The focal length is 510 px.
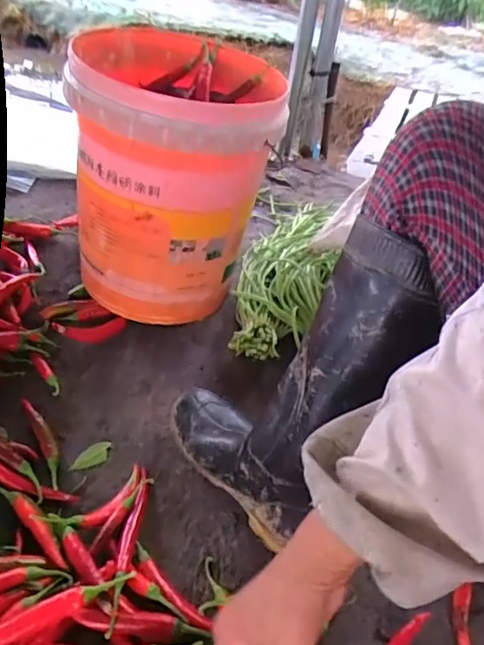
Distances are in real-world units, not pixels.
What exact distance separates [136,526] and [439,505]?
376 millimetres

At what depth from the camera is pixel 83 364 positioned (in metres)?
0.780

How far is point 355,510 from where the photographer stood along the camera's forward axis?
330mm

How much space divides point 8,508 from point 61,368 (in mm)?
225

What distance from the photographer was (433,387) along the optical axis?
0.329m

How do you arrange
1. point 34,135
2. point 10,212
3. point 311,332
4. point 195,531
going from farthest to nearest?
point 34,135
point 10,212
point 195,531
point 311,332

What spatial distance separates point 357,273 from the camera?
47.7 cm

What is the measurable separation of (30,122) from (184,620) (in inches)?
62.14

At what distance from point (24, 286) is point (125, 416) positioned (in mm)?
281

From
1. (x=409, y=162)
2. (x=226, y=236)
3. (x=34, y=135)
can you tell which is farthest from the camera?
(x=34, y=135)

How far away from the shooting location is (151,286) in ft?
2.597

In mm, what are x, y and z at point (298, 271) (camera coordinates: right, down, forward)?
(95, -86, 868)

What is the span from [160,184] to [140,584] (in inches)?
18.82

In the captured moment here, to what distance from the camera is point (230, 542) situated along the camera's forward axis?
0.595 metres

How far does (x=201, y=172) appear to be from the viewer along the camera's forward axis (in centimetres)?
66.9

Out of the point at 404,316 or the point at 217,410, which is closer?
the point at 404,316

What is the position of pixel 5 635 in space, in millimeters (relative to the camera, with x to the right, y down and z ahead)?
(-211, 280, 460)

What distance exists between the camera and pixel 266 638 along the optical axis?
345 mm

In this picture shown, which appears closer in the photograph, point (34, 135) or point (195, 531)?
point (195, 531)

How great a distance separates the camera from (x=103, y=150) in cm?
67.2

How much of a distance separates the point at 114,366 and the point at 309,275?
35.4 centimetres

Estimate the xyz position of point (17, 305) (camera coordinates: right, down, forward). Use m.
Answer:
(-0.351, -0.027, 0.807)
